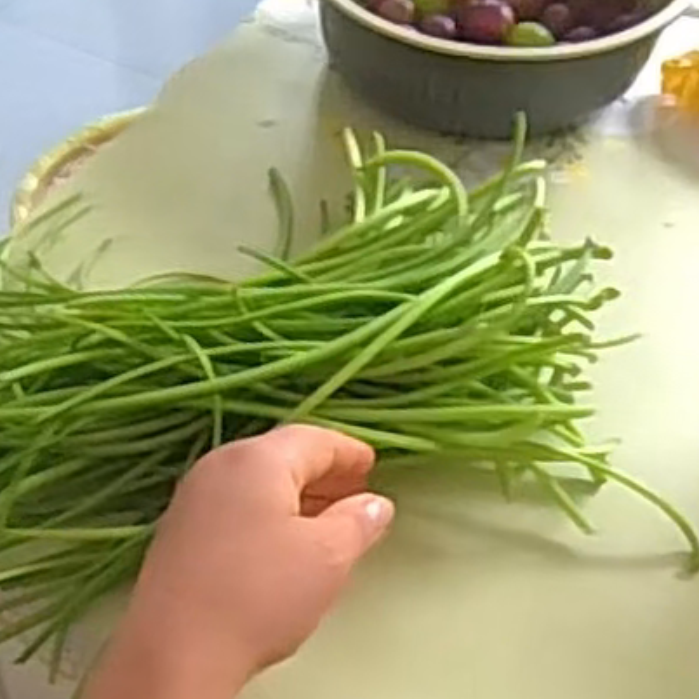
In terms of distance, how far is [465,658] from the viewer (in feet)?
1.546

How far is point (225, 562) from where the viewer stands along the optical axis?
0.373 metres

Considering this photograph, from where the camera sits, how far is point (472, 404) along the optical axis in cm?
51.0

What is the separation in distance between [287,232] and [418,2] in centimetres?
19.3

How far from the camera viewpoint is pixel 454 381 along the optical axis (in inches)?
20.24

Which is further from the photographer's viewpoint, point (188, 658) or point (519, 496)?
point (519, 496)

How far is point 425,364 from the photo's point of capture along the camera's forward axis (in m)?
0.505

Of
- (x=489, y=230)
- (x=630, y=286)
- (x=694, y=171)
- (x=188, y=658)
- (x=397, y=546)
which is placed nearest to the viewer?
(x=188, y=658)

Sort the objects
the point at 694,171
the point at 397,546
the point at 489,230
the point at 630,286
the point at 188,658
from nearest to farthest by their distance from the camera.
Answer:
the point at 188,658
the point at 397,546
the point at 489,230
the point at 630,286
the point at 694,171

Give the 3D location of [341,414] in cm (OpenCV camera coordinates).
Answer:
(-0.4, 2.8, 49.7)

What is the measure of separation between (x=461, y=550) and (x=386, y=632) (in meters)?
0.053

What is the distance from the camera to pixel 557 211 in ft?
2.109

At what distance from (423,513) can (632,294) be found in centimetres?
18.3

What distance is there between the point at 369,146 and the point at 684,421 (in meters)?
0.205

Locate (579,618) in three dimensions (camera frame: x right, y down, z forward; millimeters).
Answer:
(93, 110, 489)

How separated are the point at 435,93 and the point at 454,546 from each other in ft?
1.010

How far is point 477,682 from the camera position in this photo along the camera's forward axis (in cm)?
46.4

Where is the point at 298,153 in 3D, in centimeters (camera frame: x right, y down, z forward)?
(-3.2, -11.8, 69.9)

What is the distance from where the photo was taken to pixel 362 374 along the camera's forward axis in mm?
493

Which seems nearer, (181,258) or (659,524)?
(659,524)

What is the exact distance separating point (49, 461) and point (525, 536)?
0.207 m

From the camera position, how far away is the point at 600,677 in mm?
470

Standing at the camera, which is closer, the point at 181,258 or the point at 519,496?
the point at 519,496
